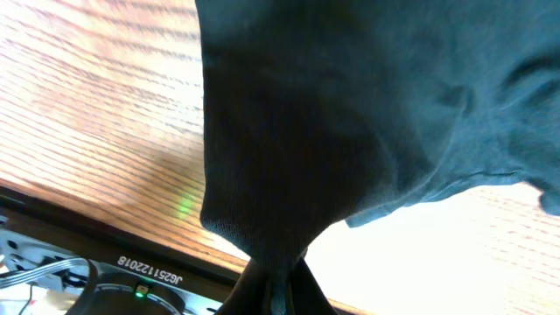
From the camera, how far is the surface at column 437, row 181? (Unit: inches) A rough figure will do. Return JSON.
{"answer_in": 6}
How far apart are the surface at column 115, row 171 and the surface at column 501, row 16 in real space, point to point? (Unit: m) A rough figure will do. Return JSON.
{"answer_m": 0.21}
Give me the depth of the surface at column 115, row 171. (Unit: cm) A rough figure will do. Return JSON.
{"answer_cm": 18}
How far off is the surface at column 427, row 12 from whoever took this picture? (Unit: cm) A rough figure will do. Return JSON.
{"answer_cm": 10}
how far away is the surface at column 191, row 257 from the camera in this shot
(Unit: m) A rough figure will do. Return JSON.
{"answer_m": 0.23}
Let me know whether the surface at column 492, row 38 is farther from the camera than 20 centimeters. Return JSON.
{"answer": false}
